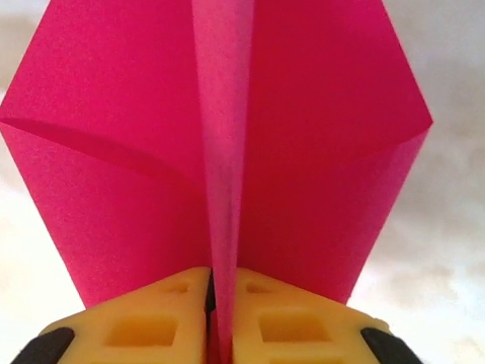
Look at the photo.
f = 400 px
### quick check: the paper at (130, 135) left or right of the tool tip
left

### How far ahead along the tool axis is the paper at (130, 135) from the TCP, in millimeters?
20 mm

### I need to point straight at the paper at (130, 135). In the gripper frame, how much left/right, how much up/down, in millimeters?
left 22 mm and up 30 mm

